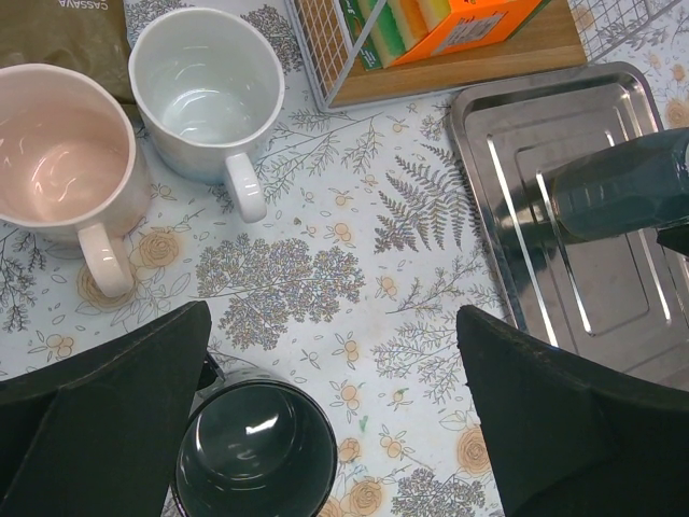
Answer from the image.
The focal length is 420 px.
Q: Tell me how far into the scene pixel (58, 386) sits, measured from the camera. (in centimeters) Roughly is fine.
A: About 8 cm.
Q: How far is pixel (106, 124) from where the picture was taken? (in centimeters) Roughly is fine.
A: About 26 cm.
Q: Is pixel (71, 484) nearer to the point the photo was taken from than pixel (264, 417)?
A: Yes.
